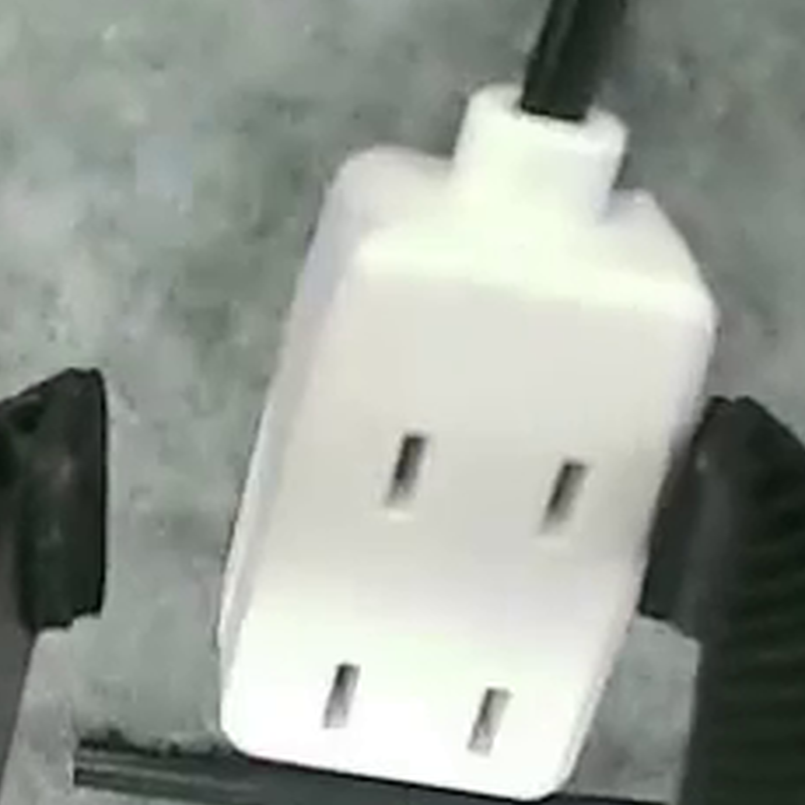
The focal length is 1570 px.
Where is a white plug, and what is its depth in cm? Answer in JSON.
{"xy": [502, 327], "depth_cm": 11.0}
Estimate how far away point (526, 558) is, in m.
0.118
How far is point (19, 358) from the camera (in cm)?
13.5
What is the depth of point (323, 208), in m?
0.123
